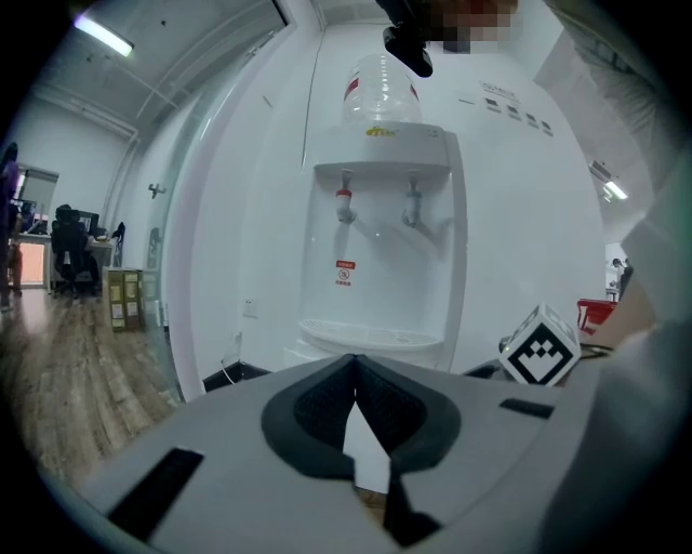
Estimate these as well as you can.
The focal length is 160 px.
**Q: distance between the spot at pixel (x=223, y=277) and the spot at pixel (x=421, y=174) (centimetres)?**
72.1 centimetres

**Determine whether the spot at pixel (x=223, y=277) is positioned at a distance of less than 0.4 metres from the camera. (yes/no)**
no

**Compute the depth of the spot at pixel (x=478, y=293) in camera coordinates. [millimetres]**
461 millimetres

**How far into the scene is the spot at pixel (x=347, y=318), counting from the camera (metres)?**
0.286 metres

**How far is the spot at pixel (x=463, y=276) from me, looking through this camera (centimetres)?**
22.4 centimetres

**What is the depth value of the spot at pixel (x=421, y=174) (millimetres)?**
245 millimetres

